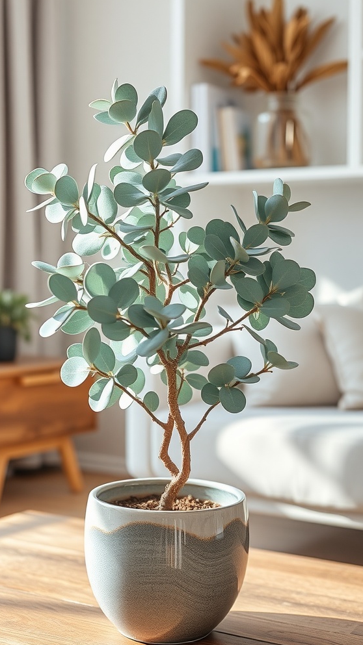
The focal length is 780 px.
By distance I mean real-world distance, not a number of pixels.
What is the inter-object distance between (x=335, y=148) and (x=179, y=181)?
64 centimetres

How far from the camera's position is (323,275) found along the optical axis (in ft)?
10.2

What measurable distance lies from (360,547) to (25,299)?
4.99 ft

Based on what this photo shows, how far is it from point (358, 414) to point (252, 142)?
1.32 meters

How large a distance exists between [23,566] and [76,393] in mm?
2036

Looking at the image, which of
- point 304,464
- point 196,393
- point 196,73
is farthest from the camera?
point 196,73

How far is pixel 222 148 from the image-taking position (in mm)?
2948

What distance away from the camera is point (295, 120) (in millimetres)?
2879

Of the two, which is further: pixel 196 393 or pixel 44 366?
pixel 44 366

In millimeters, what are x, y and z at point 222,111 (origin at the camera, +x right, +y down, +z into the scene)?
(155, -794, 2927)

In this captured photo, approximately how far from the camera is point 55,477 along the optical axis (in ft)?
11.2

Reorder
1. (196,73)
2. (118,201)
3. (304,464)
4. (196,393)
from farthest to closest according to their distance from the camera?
(196,73) > (196,393) > (304,464) > (118,201)

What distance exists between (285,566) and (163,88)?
676 mm

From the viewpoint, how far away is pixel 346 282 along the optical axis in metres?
3.05

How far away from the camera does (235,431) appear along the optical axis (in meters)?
2.14

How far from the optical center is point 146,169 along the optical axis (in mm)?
830

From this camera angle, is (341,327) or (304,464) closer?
(304,464)

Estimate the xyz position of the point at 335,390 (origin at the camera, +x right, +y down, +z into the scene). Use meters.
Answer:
(0.48, 0.21, 2.43)

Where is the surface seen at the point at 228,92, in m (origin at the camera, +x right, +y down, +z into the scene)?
(0.18, -0.91, 3.10)

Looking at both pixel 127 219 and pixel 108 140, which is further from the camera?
pixel 108 140

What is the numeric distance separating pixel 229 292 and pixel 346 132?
2.55 ft

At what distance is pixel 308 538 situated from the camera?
8.17 ft

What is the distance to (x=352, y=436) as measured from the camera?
6.43ft
